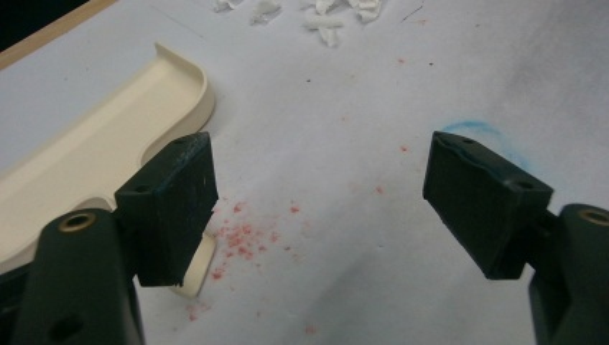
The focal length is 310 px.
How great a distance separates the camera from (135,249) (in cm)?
7.6

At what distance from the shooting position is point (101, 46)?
0.969 ft

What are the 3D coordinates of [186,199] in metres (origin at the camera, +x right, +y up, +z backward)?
(-0.034, -0.007, -0.089)

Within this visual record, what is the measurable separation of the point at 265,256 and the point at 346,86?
0.12 metres

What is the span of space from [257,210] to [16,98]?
0.27 m

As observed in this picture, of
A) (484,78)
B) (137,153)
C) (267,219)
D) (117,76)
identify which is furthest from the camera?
(117,76)

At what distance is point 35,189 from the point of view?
0.21 meters

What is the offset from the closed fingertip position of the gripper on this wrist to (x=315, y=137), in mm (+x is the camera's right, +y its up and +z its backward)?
(2, 17, -82)

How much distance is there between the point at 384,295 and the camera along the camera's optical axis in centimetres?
13.7

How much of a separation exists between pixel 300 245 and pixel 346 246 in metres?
0.02

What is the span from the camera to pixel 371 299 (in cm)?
13.7

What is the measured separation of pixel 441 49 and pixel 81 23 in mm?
359

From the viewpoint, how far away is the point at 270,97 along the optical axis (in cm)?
21.5

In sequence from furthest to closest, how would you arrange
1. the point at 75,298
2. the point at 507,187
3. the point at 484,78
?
1. the point at 484,78
2. the point at 507,187
3. the point at 75,298

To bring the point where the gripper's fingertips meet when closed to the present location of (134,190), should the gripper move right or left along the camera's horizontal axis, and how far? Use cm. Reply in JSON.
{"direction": "left", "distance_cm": 4.5}

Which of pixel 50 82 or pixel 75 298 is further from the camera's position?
pixel 50 82

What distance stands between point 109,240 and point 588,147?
0.20 meters

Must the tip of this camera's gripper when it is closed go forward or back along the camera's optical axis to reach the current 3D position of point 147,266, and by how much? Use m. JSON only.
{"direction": "back", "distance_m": 0.029}

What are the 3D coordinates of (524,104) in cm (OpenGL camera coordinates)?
(12.4, 3.9, -17.4)

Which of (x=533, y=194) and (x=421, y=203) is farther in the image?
(x=421, y=203)

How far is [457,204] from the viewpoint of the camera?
94mm

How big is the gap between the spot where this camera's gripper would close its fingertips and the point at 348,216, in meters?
0.06

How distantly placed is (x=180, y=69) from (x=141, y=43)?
0.08m

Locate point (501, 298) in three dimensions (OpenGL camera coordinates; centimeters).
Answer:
(8.2, -5.2, -12.8)

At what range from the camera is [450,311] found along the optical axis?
0.423ft

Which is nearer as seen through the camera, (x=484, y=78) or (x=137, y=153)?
(x=484, y=78)

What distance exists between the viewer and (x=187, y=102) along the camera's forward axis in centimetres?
22.7
